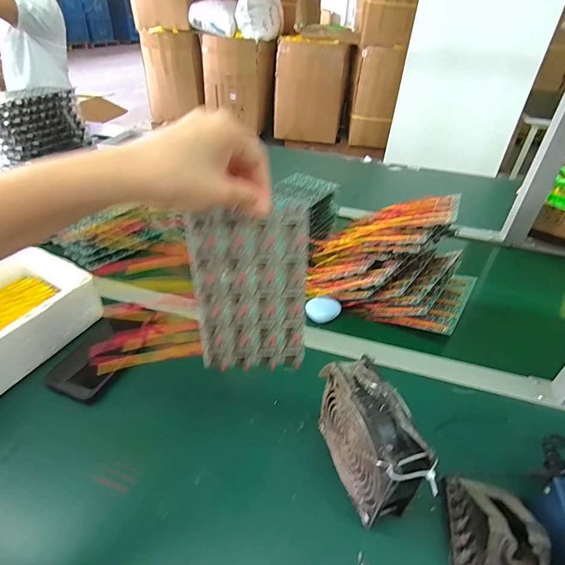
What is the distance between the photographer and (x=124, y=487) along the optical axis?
15.53 inches

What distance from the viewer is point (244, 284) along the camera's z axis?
33.7cm

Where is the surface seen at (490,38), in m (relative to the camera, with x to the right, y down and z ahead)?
(1.112, -1.305, 1.954)

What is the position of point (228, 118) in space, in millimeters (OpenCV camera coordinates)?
(-36, -110, 246)

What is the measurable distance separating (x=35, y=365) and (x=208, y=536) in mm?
329

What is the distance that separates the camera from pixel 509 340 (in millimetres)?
759

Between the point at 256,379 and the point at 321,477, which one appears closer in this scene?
the point at 321,477

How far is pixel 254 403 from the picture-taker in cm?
46.5

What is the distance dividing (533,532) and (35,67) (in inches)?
91.17

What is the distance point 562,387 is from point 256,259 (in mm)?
451

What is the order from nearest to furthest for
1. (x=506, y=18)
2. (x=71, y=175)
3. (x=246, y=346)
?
(x=71, y=175), (x=246, y=346), (x=506, y=18)

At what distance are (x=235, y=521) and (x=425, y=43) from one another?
101.76 inches

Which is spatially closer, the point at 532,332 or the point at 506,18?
the point at 532,332

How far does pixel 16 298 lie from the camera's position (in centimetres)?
54.8

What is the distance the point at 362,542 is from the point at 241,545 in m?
0.12

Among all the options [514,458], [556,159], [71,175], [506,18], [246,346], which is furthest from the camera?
[506,18]

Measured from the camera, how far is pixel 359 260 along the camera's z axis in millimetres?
659

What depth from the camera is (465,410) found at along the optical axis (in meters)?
0.47

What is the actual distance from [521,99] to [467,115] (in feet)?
0.92

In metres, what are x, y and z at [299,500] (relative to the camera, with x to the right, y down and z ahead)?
(0.018, 0.229, 0.385)

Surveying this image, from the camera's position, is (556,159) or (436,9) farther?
(436,9)

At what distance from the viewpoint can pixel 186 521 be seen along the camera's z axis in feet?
1.24

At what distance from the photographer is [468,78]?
6.922 ft
